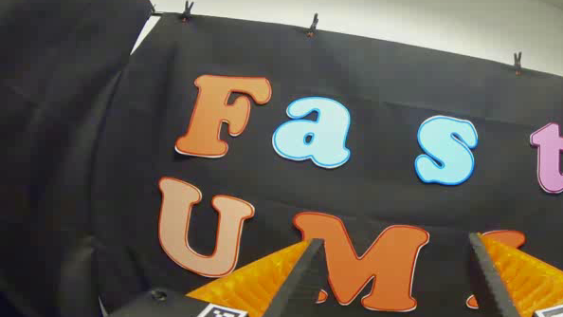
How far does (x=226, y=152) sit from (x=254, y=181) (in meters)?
0.12

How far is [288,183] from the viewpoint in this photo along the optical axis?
763 mm

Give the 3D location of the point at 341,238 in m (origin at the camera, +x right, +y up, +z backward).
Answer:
(0.129, -0.219, -0.689)

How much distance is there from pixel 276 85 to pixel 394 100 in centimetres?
35.2

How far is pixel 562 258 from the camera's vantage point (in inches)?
20.33

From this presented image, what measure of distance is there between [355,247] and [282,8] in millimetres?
1494

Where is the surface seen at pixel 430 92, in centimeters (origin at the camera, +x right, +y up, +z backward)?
(43.0, 21.4, -77.2)

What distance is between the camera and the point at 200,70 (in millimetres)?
926

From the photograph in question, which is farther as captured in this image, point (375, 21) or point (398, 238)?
point (375, 21)

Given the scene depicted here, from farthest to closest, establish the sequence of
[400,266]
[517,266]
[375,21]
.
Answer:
[375,21] → [400,266] → [517,266]

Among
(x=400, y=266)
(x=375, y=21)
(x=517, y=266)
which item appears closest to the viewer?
(x=517, y=266)

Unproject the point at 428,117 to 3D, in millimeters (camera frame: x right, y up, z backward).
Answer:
(402, 124, -744)

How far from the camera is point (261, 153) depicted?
806mm

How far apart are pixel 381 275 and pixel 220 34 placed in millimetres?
965

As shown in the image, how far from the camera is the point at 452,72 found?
781 millimetres

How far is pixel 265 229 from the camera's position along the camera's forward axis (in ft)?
2.42

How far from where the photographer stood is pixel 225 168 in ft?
2.66

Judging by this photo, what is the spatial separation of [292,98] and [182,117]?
1.136 feet

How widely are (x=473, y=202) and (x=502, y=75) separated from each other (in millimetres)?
513

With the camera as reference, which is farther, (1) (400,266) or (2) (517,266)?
(1) (400,266)

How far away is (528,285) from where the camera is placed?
0.08 metres

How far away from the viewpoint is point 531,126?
669 millimetres
